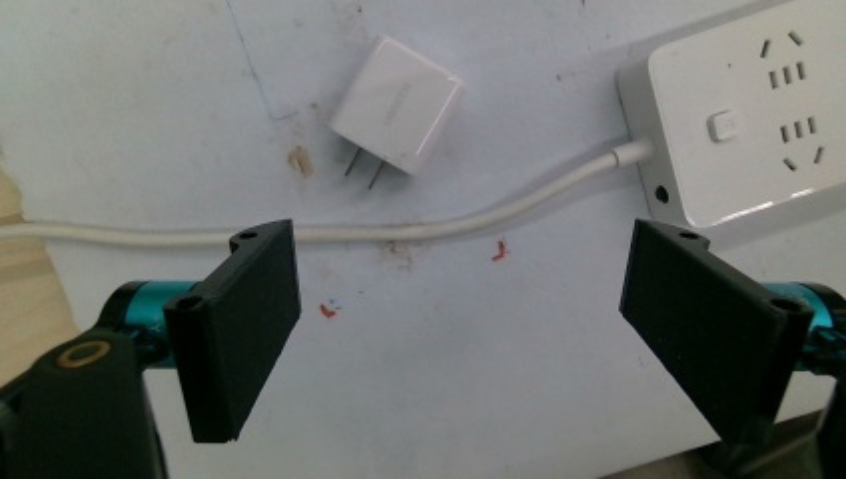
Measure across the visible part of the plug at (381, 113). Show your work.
True size ≈ 4.5 cm
Edge pixels: (346, 94), (436, 143)
Size in pixels = √((436 − 346)² + (143 − 94)²) = 102 px
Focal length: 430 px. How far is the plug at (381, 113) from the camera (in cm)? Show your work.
Distance from the camera = focal length × true size / size in pixels = 430 × 4.5 / 102 = 19.0 cm
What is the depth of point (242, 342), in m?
0.078
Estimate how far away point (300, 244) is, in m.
0.226
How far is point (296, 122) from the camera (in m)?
0.219
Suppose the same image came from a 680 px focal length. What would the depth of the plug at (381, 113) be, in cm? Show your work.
Distance from the camera = focal length × true size / size in pixels = 680 × 4.5 / 102 = 30.0 cm
